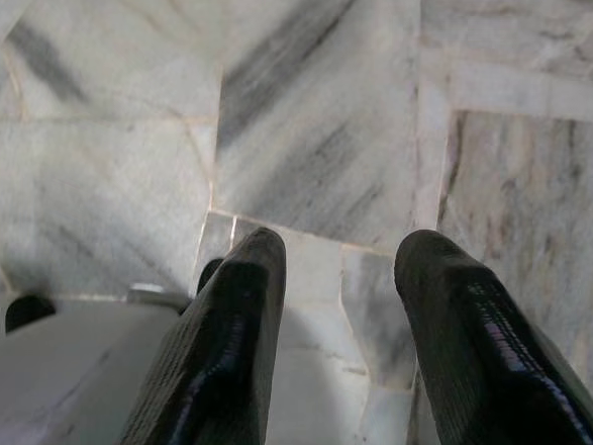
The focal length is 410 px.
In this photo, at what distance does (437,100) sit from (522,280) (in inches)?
13.26

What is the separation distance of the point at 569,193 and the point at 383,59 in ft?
1.31

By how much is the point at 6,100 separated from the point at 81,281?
30.8 cm

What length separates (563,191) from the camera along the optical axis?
695 millimetres

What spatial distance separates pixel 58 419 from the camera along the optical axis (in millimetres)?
116

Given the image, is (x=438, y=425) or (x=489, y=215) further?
(x=489, y=215)

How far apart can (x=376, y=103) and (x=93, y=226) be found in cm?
49.2

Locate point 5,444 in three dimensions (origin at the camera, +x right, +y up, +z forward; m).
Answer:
(-0.076, -0.058, 0.108)

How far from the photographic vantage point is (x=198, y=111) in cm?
65.4

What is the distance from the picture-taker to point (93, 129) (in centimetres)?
64.6

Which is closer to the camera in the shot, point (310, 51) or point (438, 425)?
point (438, 425)

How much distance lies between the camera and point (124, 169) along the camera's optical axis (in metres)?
0.64

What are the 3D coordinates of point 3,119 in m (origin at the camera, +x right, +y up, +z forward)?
(-0.456, 0.160, 0.643)

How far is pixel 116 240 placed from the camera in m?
0.64

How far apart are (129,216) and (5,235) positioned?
0.19 metres

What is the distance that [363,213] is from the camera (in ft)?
2.18

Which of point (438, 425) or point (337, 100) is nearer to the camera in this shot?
point (438, 425)

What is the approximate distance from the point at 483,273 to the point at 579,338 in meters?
0.78

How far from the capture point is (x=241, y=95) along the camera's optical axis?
0.66 metres

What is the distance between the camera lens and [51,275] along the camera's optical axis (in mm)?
629

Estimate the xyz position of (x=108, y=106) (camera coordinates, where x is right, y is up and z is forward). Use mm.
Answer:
(-297, 183, 649)
